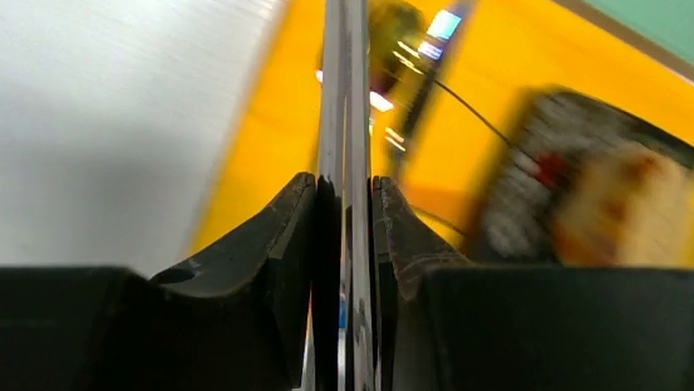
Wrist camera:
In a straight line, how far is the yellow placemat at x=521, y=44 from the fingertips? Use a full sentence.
The gap from the gripper tips to the yellow placemat is around 22.7 centimeters.
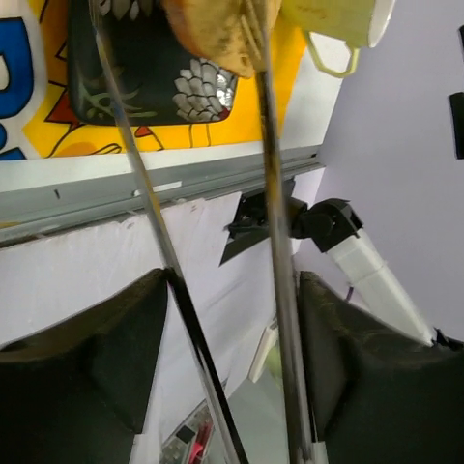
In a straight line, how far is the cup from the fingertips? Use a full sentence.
The gap from the gripper tips to the cup is around 33.8 centimeters.
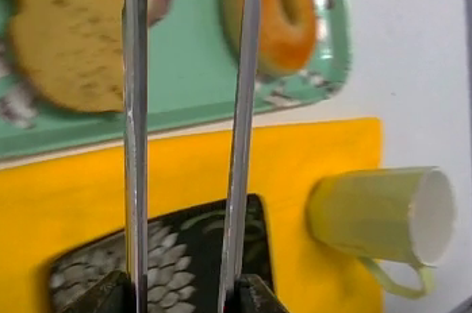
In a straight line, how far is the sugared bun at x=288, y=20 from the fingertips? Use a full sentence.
The gap from the gripper tips to the sugared bun at x=288, y=20 is around 33.7 centimeters.
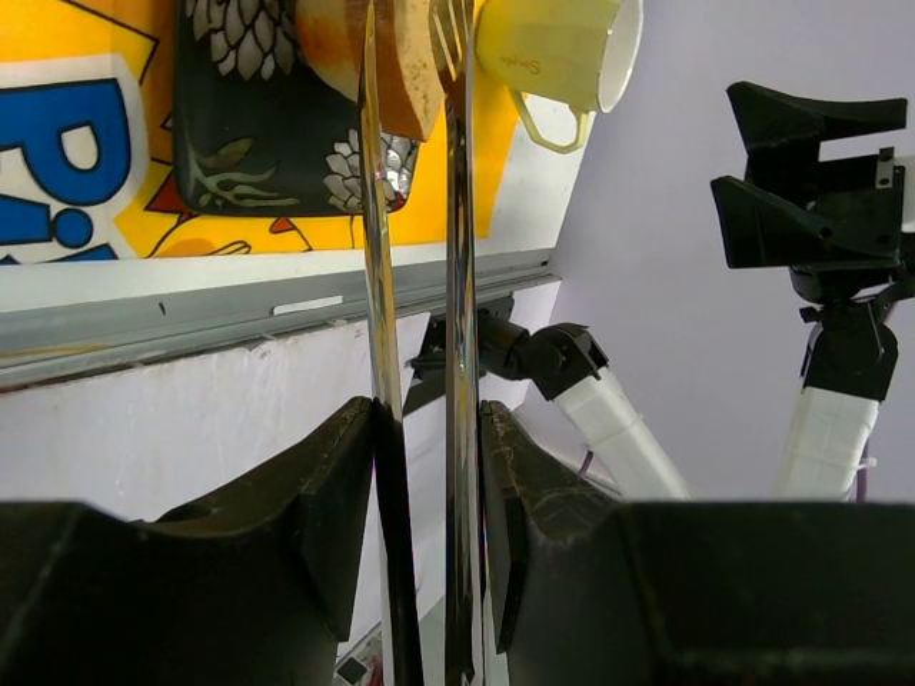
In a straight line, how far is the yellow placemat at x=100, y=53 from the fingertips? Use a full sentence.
The gap from the gripper tips to the yellow placemat is around 20.8 centimeters.
